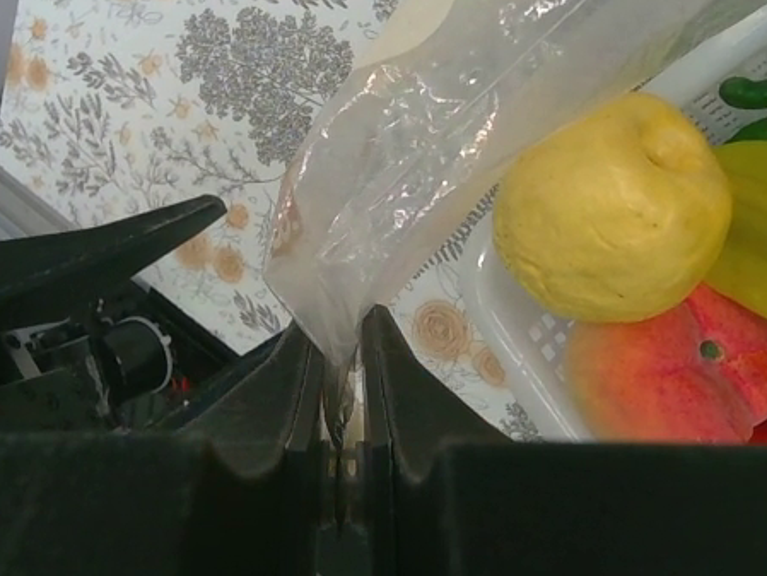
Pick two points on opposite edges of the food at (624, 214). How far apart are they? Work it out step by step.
Physical span ≈ 6.9 cm
Edges: (515, 276), (714, 163)
Span in the image = √((714 − 515)² + (276 − 163)²) = 229 px
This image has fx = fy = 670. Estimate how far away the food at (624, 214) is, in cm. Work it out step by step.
Depth = focal length × physical span ÷ span in the image = 670 × 6.9 ÷ 229 = 20.2 cm
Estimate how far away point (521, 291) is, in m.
0.30
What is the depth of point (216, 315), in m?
0.53
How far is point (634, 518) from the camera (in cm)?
3.1
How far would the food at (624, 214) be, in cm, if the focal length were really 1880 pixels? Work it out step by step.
Depth = focal length × physical span ÷ span in the image = 1880 × 6.9 ÷ 229 = 56.6 cm
